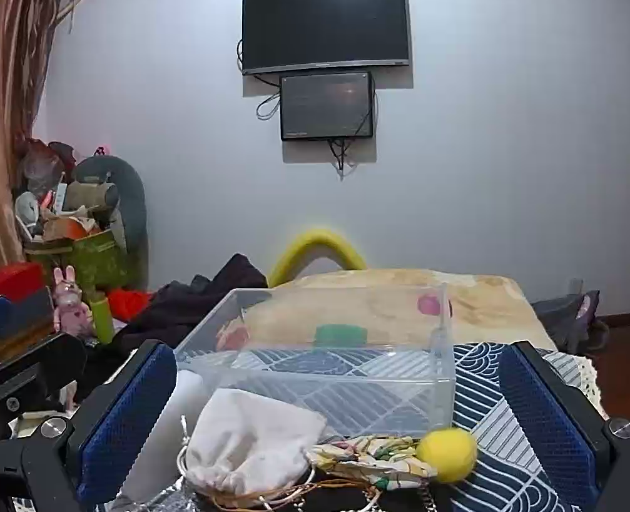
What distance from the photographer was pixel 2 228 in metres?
1.44

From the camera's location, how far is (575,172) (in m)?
1.47

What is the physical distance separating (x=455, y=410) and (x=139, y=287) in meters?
1.97

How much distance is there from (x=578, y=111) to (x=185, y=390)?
1.88 meters

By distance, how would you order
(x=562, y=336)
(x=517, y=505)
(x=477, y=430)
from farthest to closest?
(x=562, y=336) > (x=477, y=430) > (x=517, y=505)

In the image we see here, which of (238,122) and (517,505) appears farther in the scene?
(238,122)

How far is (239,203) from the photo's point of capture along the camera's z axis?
5.854 feet

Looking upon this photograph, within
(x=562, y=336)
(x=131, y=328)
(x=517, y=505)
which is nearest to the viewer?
(x=517, y=505)

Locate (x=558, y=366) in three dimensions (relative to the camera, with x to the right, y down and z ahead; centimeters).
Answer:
(26.5, 12.5, 35.3)

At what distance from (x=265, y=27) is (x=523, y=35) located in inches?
45.85

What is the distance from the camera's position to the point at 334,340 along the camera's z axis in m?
0.45

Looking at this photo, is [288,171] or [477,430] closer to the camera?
[477,430]

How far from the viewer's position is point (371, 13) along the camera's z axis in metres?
1.40

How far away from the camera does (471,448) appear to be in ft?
0.81

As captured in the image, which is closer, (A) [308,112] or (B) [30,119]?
(A) [308,112]

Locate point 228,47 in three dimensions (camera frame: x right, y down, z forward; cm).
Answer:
(-41.7, -96.2, 159.0)

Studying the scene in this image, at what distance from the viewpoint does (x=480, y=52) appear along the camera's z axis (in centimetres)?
141.5

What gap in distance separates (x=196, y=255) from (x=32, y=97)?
1404 millimetres

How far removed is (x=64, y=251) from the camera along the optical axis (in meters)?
1.47

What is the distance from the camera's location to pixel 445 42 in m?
1.43

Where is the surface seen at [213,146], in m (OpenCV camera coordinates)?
(-0.480, -0.511, 1.729)

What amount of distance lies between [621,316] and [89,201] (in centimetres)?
283.9

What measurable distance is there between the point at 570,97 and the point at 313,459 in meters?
1.84
